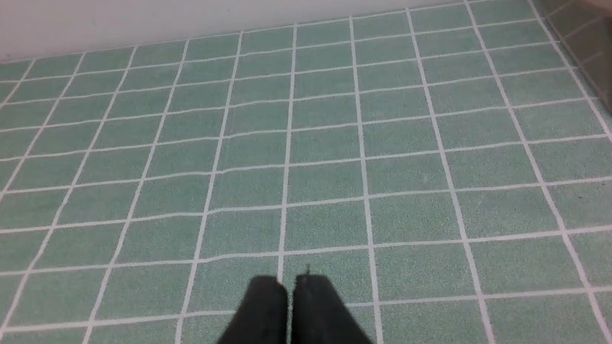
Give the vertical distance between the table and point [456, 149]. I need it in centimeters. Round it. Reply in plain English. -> Its height is 0 centimeters.
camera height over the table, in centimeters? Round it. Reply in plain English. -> The camera is at 25 centimeters.
